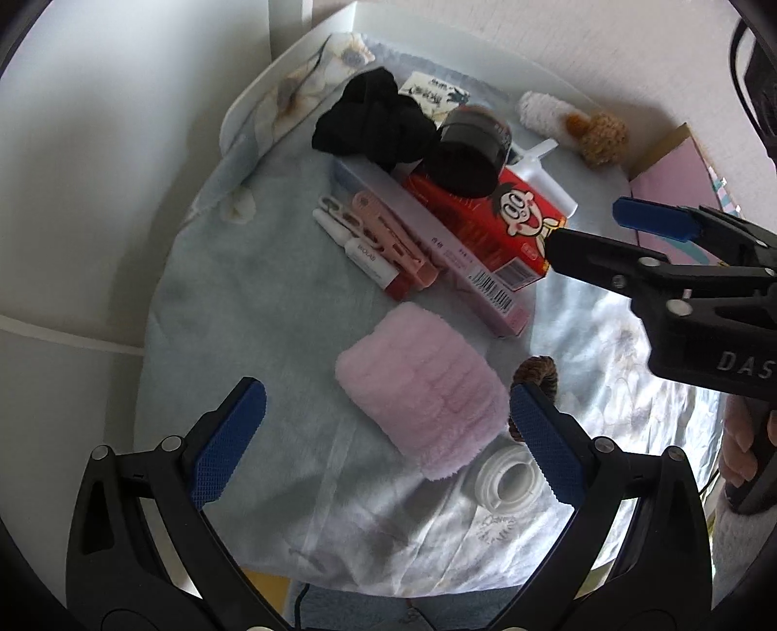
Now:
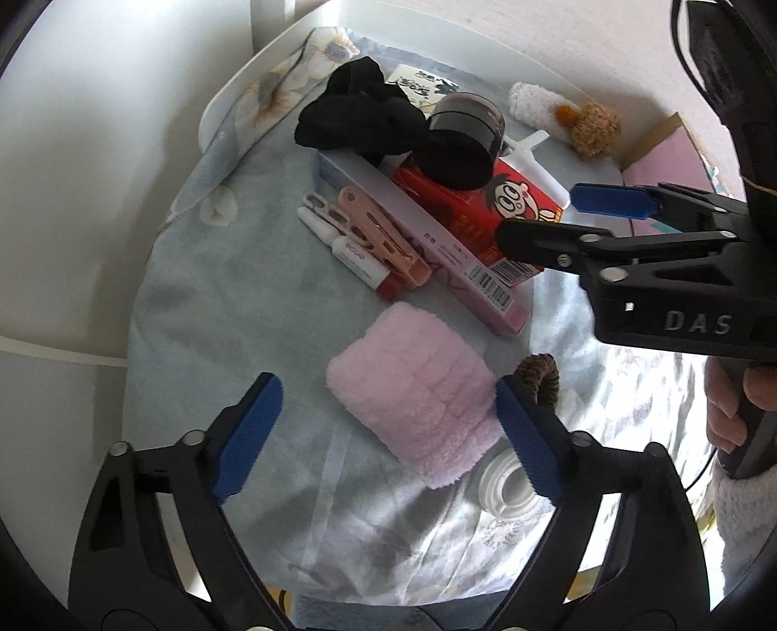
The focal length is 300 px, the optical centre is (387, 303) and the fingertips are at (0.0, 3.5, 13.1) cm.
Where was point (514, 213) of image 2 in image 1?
[519, 221]
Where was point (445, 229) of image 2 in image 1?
[452, 234]
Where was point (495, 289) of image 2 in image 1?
[497, 292]
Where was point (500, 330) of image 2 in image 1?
[502, 332]
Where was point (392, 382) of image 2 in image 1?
[395, 377]
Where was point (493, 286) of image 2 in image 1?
[495, 289]
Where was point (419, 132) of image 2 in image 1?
[430, 142]
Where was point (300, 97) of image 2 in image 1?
[317, 102]
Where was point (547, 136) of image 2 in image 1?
[556, 145]
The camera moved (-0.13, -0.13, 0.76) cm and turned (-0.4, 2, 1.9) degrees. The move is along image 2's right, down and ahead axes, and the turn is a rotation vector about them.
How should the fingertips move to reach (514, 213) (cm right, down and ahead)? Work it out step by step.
Same point in image 1: (519, 221)
Lens distortion: large, but it mostly cancels out here
With the camera's turn undone = (519, 221) rotated by (0.4, -2, -1.9) degrees = (504, 216)
Parallax in x = 504 - 514 = -10 px
Pixels from centre = 504 - 387 = 117 px
Depth = (focal length · move right - pixels from centre · move ahead) / parallax = (300 · (-0.13) - 117 · 0.76) / (-10) = (-39 - 88.92) / (-10) = -127.92 / (-10) = 12.8 cm
Right of the camera ≈ 6.0 cm
Down from the camera ≈ -4.3 cm
Offset = (right, down, depth) - fingertips = (6.0, -4.3, 12.8) - (0.0, 3.5, 13.1) = (6.0, -7.8, -0.3) cm
Is that point where the fingertips would close? no
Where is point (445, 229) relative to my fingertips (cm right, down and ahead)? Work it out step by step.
Same point in image 1: (452, 234)
Lens distortion: small
With the camera's turn undone = (452, 234) rotated by (0.4, -2, -1.9) degrees = (439, 230)
Parallax in x = 439 - 445 = -6 px, too small to triangulate
Depth by eye ≈ 13.1 cm
Right of the camera ≈ 2.6 cm
Down from the camera ≈ -3.4 cm
Offset = (right, down, depth) - fingertips = (2.6, -3.4, 13.1) - (0.0, 3.5, 13.1) = (2.6, -6.9, 0.0) cm
Is that point where the fingertips would close? no
